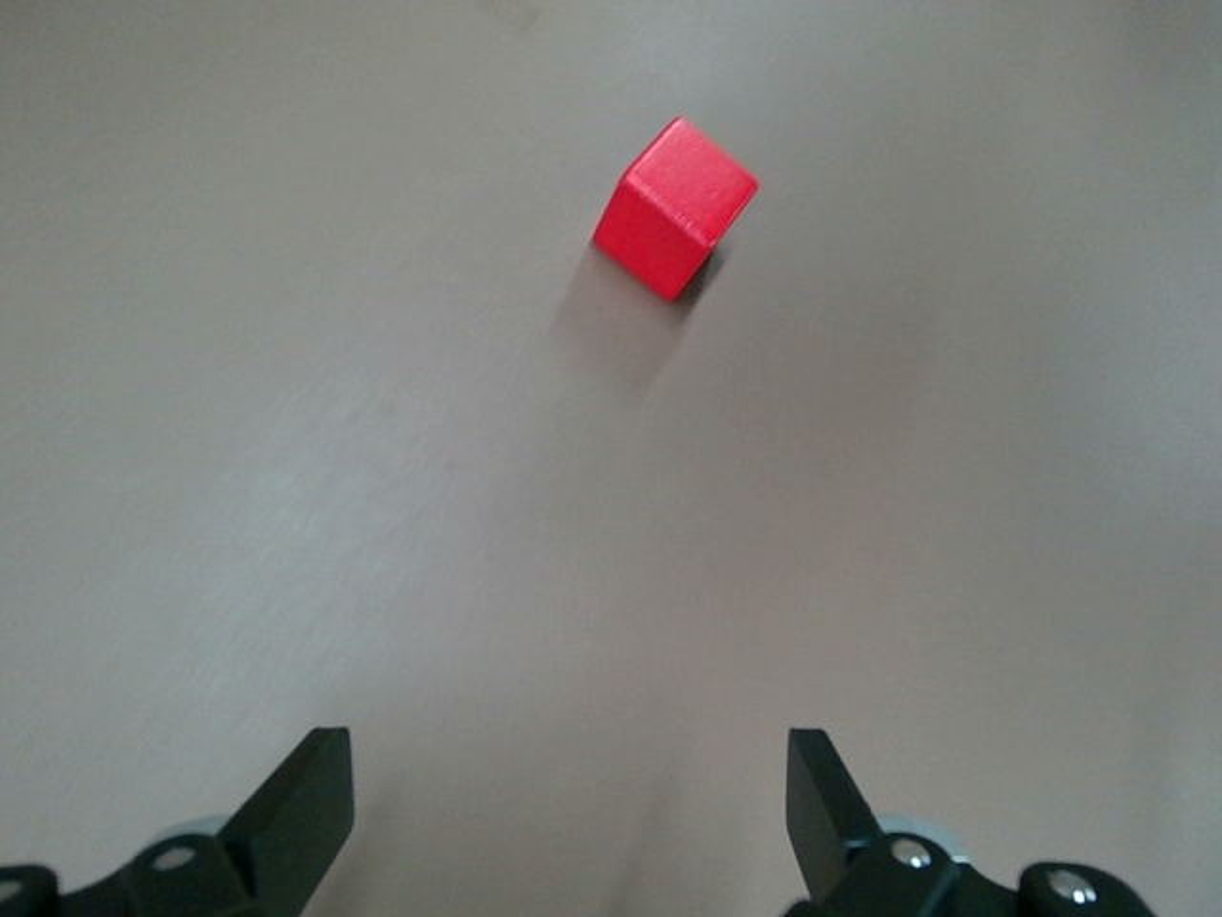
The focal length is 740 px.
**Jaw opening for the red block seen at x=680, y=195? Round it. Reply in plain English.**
To grasp the red block seen at x=680, y=195, the gripper must open about 7 cm.

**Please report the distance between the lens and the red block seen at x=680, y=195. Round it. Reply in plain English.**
The estimated depth of the red block seen at x=680, y=195 from the camera is 32 cm.

